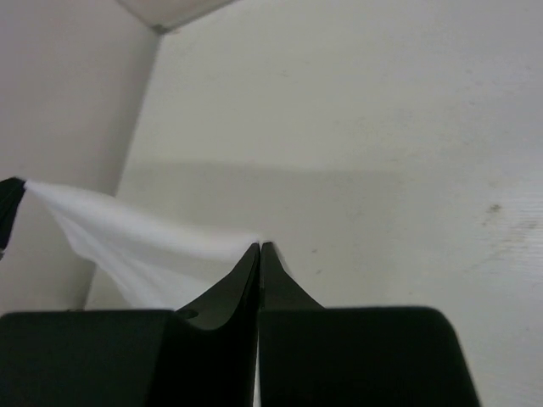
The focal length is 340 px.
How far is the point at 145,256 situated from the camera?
245mm

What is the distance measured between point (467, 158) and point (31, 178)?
0.776m

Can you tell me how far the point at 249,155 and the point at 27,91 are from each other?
50.8 cm

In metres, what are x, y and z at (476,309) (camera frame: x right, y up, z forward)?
(0.188, -0.095, 0.304)

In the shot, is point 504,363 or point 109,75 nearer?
point 504,363

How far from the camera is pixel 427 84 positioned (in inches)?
15.25

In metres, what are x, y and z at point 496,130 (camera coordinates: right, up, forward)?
(0.226, 0.077, 0.333)

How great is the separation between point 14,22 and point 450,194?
835mm

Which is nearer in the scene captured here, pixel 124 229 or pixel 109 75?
pixel 124 229

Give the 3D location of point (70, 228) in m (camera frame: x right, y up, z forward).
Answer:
(-0.176, -0.019, 0.288)

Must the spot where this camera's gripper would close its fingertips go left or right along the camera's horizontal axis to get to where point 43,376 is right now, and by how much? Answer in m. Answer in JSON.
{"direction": "left", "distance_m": 0.016}

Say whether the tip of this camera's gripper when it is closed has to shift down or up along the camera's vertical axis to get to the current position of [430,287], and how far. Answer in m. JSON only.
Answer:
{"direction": "down", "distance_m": 0.062}

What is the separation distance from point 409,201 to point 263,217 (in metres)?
0.199

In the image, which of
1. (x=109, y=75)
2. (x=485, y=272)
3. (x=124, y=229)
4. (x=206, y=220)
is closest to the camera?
(x=124, y=229)

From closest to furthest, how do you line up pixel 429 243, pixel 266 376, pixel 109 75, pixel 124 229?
pixel 266 376 < pixel 124 229 < pixel 429 243 < pixel 109 75

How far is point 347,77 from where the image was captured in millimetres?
456

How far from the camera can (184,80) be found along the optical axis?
0.697m

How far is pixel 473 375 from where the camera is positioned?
0.294m

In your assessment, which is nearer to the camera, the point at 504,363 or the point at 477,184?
the point at 504,363

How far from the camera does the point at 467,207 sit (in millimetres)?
331

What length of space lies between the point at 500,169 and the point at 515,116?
0.056 m

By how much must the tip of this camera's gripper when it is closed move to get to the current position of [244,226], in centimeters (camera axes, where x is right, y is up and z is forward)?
(-3.7, -1.1, 34.5)

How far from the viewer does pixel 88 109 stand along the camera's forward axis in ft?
2.534

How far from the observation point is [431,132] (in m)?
0.370

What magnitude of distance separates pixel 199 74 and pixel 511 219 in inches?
23.09

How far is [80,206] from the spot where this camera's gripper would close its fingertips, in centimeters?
19.5

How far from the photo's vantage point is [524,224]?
30.0 cm
